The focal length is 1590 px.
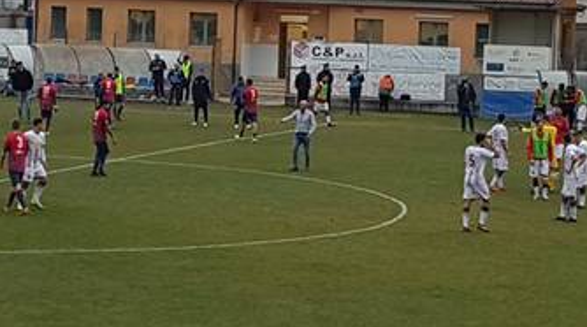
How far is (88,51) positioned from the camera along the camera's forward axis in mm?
67395

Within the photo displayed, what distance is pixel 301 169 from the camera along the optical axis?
39598 mm

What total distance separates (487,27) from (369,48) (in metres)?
5.81

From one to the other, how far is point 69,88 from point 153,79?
411cm

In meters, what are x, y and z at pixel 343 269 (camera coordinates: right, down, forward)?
(0.77, 1.64, 24.63)

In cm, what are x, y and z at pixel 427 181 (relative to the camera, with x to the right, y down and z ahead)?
(319, 44, 3789)

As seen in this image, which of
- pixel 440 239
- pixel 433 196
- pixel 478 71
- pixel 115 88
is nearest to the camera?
pixel 440 239

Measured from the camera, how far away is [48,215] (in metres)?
29.6

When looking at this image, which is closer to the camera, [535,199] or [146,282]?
[146,282]

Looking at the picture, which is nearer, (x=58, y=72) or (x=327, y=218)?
(x=327, y=218)

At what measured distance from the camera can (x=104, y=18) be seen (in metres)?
72.3

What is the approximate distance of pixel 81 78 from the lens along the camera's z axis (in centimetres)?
6730

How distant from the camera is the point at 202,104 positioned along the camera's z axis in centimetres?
5244

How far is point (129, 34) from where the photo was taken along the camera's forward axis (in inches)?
2843

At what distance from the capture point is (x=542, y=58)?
204ft

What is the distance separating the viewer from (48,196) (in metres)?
32.5

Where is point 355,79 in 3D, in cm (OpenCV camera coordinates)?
(237, -317, 6041)

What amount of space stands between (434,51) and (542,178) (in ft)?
93.4

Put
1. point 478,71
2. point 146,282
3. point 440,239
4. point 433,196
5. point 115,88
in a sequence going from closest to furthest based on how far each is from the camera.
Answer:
point 146,282, point 440,239, point 433,196, point 115,88, point 478,71

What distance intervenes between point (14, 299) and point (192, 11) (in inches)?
2002

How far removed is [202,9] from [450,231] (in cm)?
4299

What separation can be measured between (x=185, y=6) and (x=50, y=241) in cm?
4552
